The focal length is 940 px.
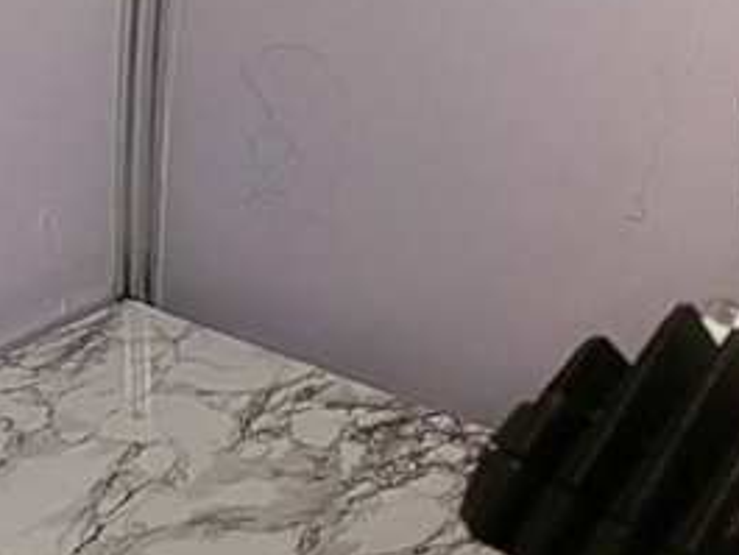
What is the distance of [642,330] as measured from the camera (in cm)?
67.7

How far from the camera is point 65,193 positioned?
0.802 metres

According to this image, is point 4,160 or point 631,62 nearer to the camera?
point 631,62

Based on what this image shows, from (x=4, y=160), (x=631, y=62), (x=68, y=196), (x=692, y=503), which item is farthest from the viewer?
(x=68, y=196)

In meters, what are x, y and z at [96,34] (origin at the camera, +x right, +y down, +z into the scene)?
(-0.238, -0.213, 0.783)

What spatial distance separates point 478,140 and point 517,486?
64.8 cm

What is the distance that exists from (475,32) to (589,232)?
0.171m

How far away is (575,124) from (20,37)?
17.17 inches

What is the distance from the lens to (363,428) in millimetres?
685

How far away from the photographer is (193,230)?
865 mm

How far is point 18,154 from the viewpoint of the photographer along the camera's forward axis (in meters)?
0.742

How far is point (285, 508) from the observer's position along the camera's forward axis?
58.2 cm

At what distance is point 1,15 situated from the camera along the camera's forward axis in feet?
2.250

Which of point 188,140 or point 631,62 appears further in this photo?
point 188,140

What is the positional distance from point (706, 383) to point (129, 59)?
815mm

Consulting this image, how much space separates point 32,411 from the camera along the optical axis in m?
0.656

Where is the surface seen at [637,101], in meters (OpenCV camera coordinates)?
(0.185, -0.125, 0.635)

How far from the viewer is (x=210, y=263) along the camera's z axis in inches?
34.05

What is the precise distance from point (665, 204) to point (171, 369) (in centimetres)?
39.6

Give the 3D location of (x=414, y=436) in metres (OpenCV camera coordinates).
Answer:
(0.032, 0.115, 0.676)

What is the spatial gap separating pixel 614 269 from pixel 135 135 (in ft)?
1.459

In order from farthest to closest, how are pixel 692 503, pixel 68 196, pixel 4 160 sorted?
1. pixel 68 196
2. pixel 4 160
3. pixel 692 503
